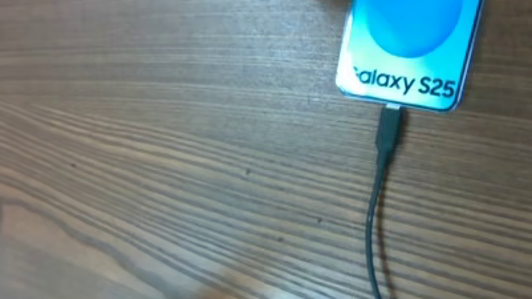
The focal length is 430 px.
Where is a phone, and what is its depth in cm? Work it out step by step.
Location: (410, 27)
Edges: (350, 11), (474, 40)
Size in pixels = sqrt((474 - 350)^2 + (40 - 11)^2) = 127 px
Physical size: about 7.1 cm
Depth = focal length * physical size / size in pixels = 430 * 7.1 / 127 = 24.0 cm
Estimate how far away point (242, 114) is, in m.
0.304
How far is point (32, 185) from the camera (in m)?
0.439
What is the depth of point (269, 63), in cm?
28.6
